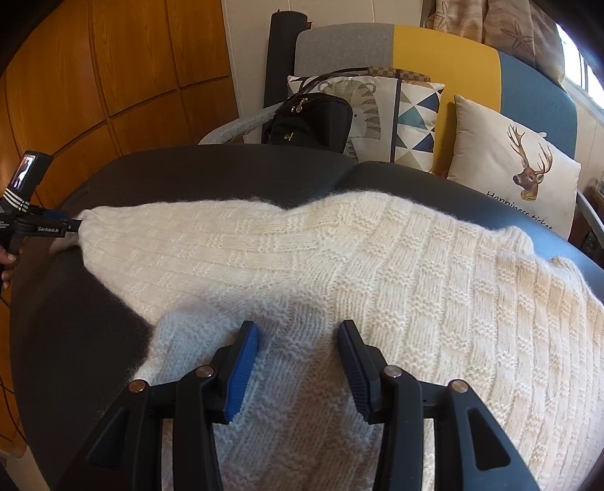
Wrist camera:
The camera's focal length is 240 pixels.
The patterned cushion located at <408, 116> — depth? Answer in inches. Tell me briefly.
Around 21.0 inches.
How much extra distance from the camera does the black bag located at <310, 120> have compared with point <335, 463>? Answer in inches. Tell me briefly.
20.6 inches.
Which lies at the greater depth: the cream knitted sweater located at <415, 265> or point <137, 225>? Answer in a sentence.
That would be point <137, 225>.
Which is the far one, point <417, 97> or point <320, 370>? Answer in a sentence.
The more distant is point <417, 97>.
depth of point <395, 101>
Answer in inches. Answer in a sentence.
The camera is 20.9 inches from point <395, 101>.
